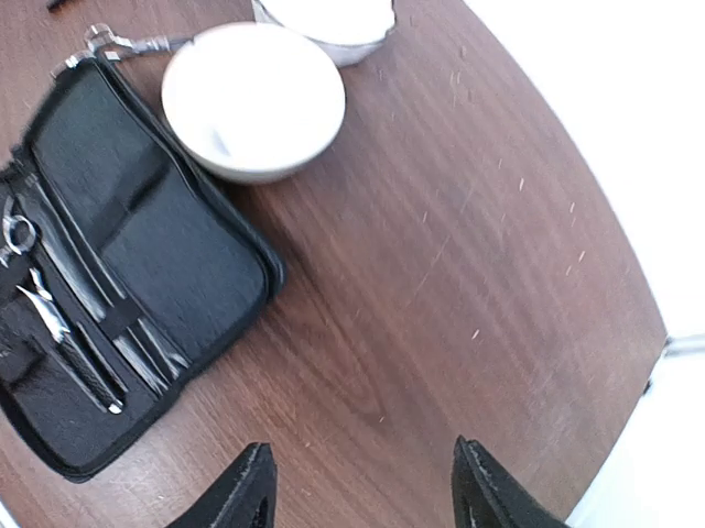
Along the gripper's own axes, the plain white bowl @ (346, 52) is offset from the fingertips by 1 cm to the left, 14 cm up and 28 cm forward.
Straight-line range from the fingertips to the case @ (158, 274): 17 cm.
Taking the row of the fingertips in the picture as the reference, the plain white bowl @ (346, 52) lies above it.
